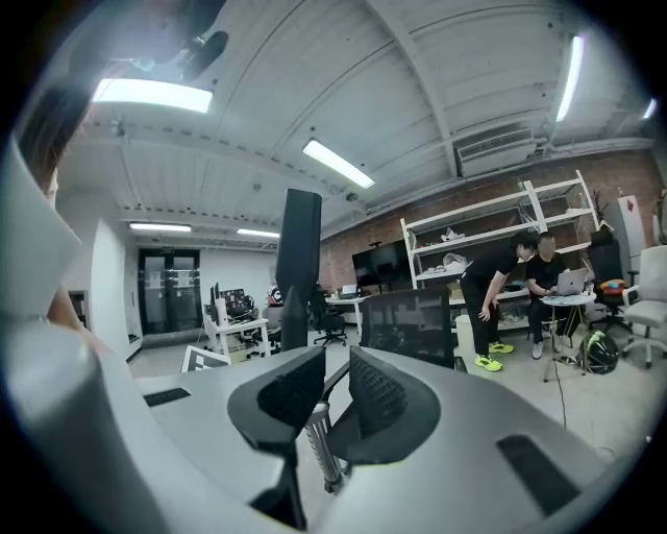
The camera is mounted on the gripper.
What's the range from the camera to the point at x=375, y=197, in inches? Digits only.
136.6
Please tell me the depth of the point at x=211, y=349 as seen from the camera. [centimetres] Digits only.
250.3
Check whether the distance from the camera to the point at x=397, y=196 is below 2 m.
No
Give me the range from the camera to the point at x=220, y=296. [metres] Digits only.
1.695
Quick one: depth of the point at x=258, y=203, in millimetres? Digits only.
2995
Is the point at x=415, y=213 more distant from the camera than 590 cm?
No
